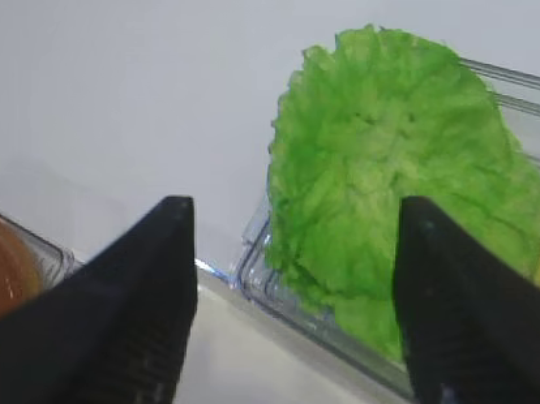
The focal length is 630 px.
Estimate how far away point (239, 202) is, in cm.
37.8
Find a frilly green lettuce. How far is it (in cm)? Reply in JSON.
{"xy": [397, 159], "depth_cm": 28.4}
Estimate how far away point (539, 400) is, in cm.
5.5
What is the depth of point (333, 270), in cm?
27.4
